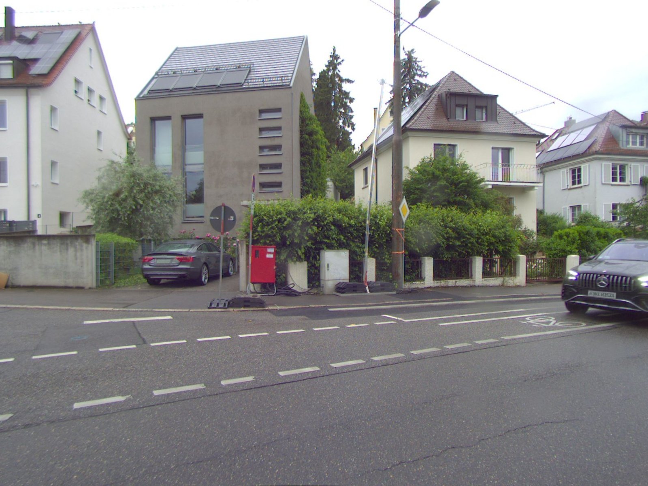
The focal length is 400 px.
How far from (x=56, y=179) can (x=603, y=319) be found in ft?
85.2

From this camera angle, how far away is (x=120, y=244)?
12.9 m

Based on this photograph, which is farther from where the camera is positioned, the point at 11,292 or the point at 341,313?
the point at 11,292

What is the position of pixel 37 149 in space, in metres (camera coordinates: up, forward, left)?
(4.91, 20.95, 15.65)

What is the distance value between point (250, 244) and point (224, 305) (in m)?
2.27

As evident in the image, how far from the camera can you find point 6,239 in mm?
11187

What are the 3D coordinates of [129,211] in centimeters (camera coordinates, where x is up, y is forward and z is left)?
(115, 1450, 726)

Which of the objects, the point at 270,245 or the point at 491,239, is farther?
the point at 491,239

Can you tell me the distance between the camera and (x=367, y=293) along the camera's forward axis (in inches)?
436

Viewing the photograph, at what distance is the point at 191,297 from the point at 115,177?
25.6 feet

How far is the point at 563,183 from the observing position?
34958 mm

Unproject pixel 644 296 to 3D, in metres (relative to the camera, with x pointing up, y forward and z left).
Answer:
(-1.07, 8.64, -6.62)

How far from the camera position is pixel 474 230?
14921mm

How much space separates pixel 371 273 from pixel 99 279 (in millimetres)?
8609

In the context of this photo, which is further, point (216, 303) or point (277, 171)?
point (277, 171)

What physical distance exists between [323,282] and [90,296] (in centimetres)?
598

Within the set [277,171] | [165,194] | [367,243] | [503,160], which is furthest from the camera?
[503,160]

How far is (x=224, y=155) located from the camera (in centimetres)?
1863

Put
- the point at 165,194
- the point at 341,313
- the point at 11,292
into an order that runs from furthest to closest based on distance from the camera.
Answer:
the point at 165,194, the point at 11,292, the point at 341,313

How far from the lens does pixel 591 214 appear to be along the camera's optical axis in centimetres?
2977

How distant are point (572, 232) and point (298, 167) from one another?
12.9 m

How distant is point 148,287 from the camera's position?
36.2 ft

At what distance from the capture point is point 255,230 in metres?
11.3
